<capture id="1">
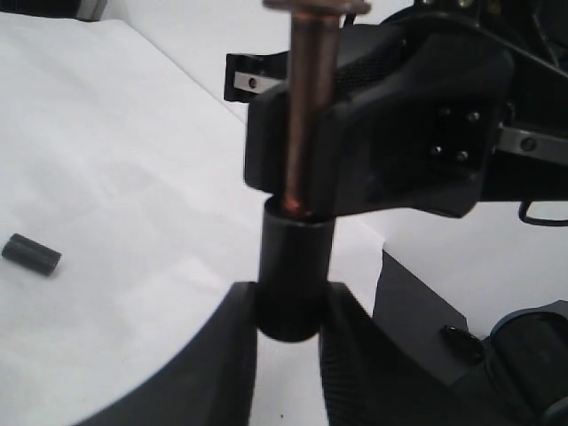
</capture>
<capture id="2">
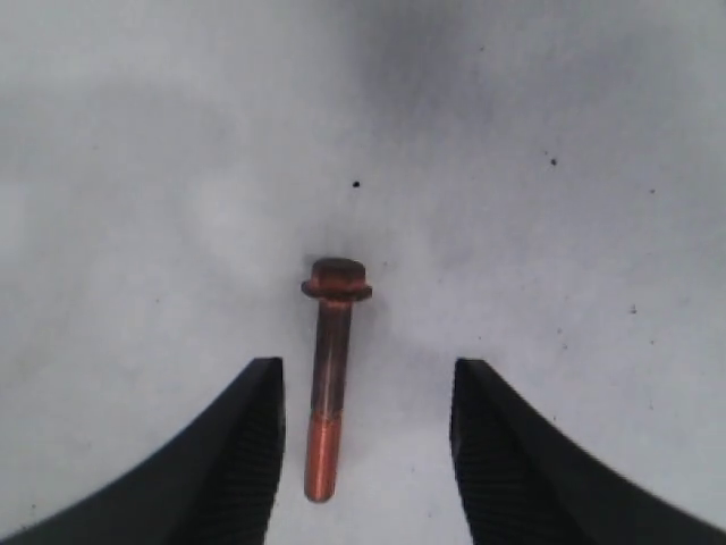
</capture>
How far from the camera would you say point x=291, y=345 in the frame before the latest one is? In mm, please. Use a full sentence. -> Relative to the camera, point x=291, y=345 in the frame before the latest one sits at a depth of 391 mm.
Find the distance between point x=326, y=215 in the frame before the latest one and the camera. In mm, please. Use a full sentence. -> Point x=326, y=215 in the frame before the latest one appears at a camera distance of 98 mm.
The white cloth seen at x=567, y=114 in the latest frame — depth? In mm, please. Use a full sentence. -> From where the picture was taken, the white cloth seen at x=567, y=114 in the latest frame is about 169 mm away.
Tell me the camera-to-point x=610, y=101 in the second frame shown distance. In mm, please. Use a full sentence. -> Point x=610, y=101 in the second frame shown has a depth from the camera of 168 mm.
